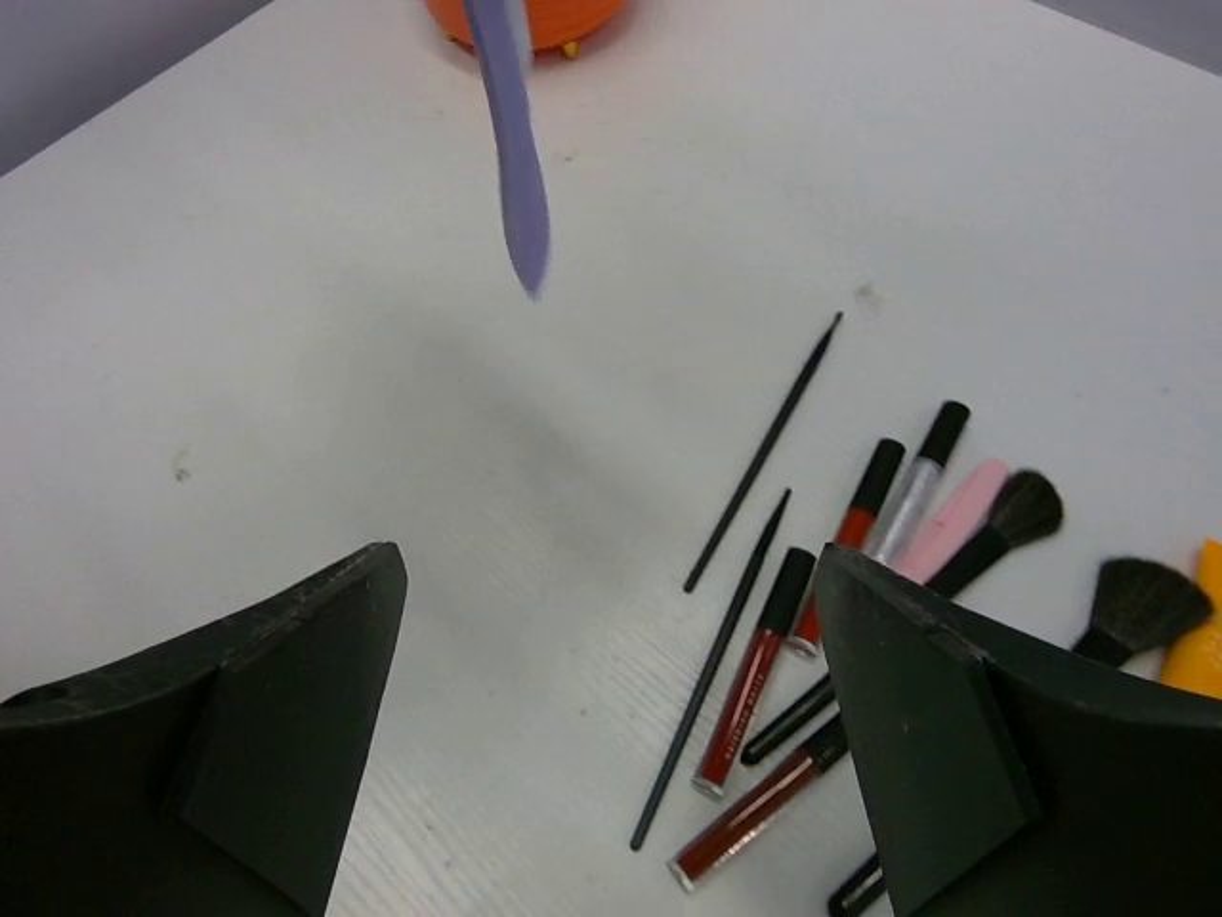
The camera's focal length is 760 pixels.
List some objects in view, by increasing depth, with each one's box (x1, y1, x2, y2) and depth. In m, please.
dark red lip gloss tube: [668, 716, 848, 892], 0.272 m
yellow object: [1161, 541, 1222, 699], 0.276 m
black makeup brush: [829, 558, 1212, 917], 0.289 m
black eyeliner pencil: [741, 674, 834, 766], 0.290 m
dark red lip gloss tube: [693, 548, 815, 799], 0.307 m
black makeup brush: [926, 470, 1064, 596], 0.312 m
black eyeliner pencil: [630, 489, 790, 850], 0.314 m
pink plastic tool: [894, 458, 1010, 583], 0.323 m
dark red lip gloss tube: [789, 437, 905, 657], 0.326 m
black eyeliner pencil: [684, 311, 844, 592], 0.357 m

